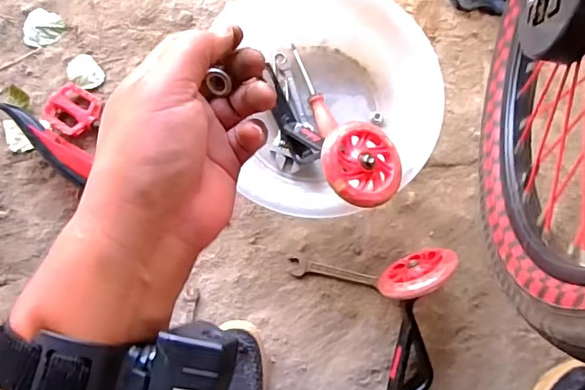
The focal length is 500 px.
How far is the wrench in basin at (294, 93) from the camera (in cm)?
79.4
